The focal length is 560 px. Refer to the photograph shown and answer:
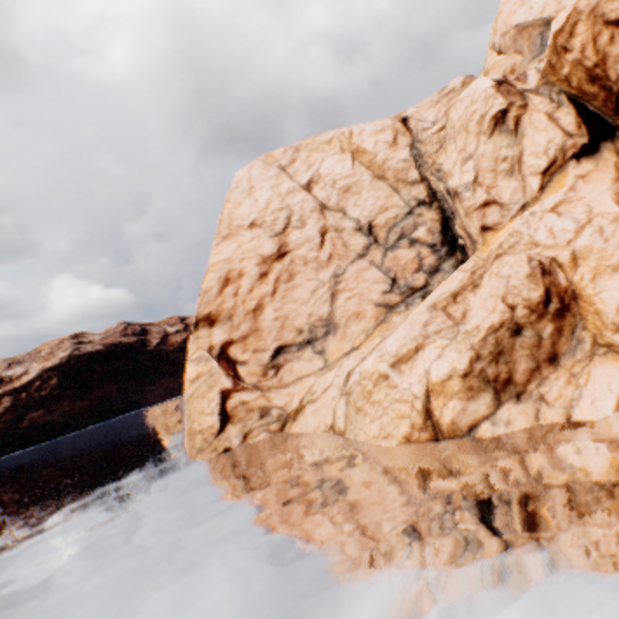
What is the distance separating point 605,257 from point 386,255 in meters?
27.1

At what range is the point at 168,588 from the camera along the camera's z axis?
24205mm

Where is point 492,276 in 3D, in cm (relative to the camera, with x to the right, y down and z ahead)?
(1151, -212, 3364)

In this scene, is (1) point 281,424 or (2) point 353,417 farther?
(1) point 281,424

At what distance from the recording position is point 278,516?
27664mm

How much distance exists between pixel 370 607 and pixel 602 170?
31.7 meters

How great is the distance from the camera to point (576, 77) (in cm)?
3753

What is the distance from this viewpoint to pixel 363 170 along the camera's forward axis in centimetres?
5792

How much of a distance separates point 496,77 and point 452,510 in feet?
121

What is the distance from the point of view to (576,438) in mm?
24016

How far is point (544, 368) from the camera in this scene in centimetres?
2903

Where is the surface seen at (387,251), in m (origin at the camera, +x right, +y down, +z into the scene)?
(8.06, -5.92, 55.17)

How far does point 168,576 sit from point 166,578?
11 centimetres

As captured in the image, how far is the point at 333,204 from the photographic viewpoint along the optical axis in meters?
59.5

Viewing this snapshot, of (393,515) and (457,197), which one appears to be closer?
(393,515)

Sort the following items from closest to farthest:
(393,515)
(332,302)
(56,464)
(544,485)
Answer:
(544,485) < (393,515) < (332,302) < (56,464)

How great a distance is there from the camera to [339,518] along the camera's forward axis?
2485cm

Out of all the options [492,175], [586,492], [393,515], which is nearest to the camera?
[586,492]

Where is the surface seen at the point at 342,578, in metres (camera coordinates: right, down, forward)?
(1.27, 8.90, 19.86)

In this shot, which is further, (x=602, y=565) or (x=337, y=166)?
(x=337, y=166)

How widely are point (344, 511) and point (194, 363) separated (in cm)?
3242

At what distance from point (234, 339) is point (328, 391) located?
15.6 m

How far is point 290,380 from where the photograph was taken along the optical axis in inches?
2106
